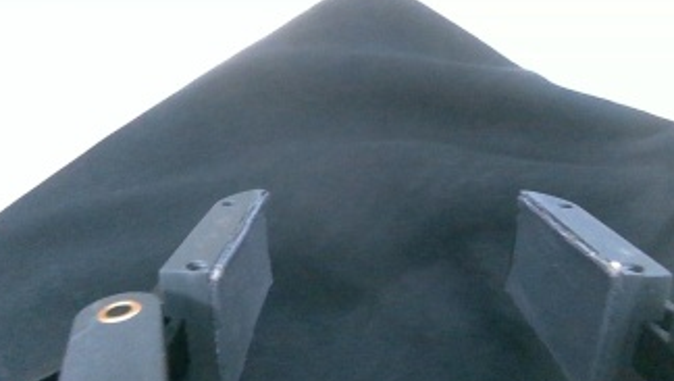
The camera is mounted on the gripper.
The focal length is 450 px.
Say the depth of the cloth located at [408, 130]. [cm]
15.8 centimetres
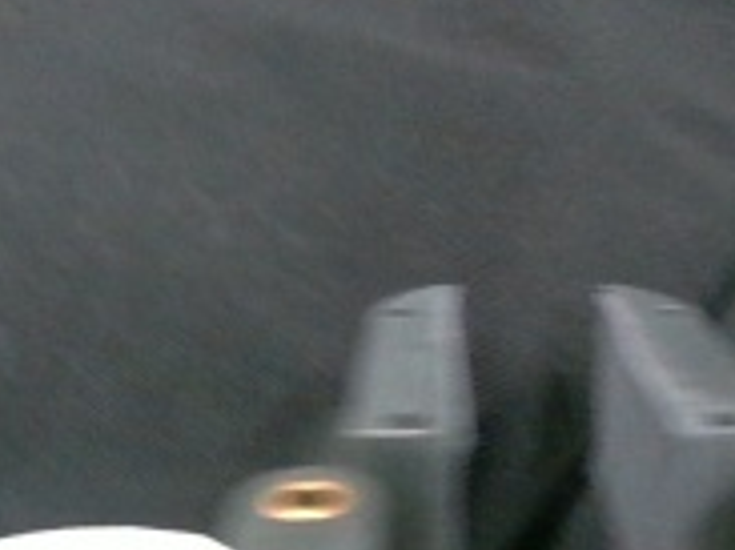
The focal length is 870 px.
Say the depth of the cloth located at [210, 118]. [cm]
18.0 centimetres
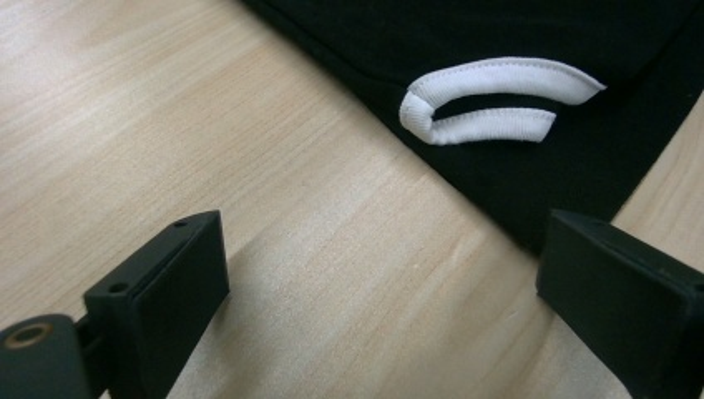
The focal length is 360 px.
Say the depth of point [449, 83]. [cm]
10.4 centimetres
